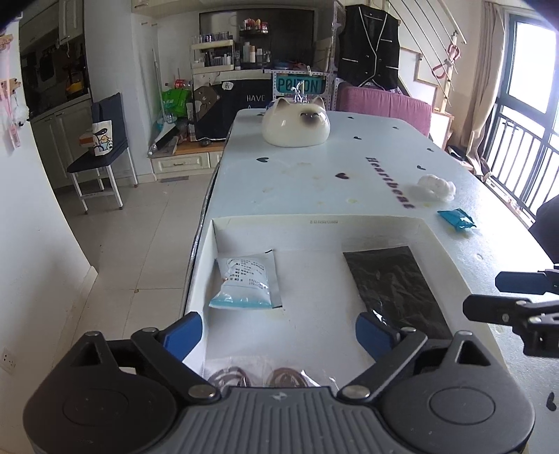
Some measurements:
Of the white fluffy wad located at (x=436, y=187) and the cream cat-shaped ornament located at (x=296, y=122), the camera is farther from the cream cat-shaped ornament.
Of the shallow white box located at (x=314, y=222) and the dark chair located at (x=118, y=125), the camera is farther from the dark chair.
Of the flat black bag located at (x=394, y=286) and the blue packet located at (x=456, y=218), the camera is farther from the blue packet.
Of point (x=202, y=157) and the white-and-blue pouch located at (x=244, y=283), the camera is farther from point (x=202, y=157).
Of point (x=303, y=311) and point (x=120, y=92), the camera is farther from point (x=120, y=92).
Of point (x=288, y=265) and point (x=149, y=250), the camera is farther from point (x=149, y=250).
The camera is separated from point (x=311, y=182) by 460 mm.
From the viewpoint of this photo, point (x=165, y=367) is 68 mm away.
